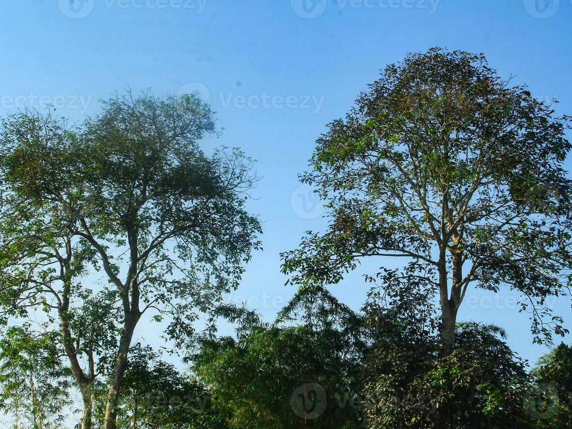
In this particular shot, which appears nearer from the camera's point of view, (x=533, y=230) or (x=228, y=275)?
(x=533, y=230)

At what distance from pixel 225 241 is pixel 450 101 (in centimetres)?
694

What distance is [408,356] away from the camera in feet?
40.8

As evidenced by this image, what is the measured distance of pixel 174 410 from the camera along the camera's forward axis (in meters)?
14.3

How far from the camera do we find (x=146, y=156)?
15745mm

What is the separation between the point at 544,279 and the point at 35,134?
12555mm

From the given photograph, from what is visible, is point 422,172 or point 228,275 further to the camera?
point 228,275

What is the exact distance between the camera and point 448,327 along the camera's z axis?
43.7 feet

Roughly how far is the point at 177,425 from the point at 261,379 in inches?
124

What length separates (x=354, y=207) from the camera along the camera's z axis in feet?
46.3

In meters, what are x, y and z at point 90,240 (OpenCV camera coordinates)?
(-5.01, 0.66, 15.49)

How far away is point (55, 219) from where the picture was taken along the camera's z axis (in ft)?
49.3

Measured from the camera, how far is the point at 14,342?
14.0 meters

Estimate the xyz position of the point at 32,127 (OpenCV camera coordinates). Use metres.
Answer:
(-6.45, -2.21, 15.35)

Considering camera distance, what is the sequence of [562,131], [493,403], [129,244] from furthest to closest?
[129,244], [562,131], [493,403]

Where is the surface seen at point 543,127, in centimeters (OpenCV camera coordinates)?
(549, -185, 1295)

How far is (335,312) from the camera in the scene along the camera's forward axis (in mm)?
14148

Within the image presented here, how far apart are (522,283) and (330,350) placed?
456 centimetres

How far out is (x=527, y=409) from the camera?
1285cm

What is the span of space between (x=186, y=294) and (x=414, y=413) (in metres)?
6.97

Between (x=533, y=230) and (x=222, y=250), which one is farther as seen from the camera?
(x=222, y=250)

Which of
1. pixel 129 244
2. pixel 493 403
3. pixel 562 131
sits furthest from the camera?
pixel 129 244

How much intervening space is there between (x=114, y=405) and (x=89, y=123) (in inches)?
281
